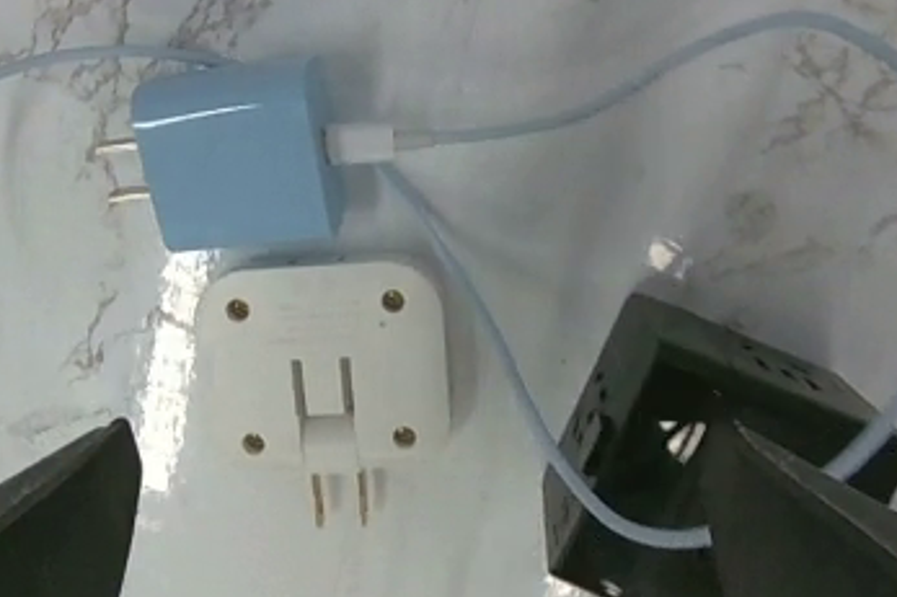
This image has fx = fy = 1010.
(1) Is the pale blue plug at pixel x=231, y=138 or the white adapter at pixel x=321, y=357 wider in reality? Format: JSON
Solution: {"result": "white adapter"}
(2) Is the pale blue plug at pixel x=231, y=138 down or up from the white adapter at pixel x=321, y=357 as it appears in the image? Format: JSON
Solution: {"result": "up"}
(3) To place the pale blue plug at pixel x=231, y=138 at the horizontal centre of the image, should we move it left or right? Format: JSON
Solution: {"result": "right"}
